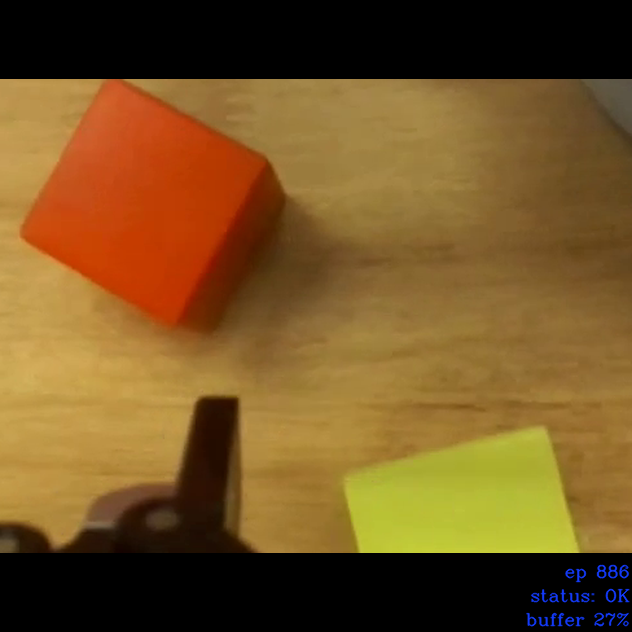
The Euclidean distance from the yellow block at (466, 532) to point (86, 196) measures 8 centimetres.
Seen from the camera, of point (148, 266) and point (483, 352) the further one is point (483, 352).
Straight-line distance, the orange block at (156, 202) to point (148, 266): 1 centimetre.
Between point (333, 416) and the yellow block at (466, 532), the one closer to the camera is the yellow block at (466, 532).
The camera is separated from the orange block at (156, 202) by 16 centimetres.
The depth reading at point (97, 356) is 19 centimetres.
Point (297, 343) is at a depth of 18 centimetres.
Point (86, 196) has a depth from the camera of 16 centimetres.
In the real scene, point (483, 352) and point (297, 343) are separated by 4 centimetres, point to point.
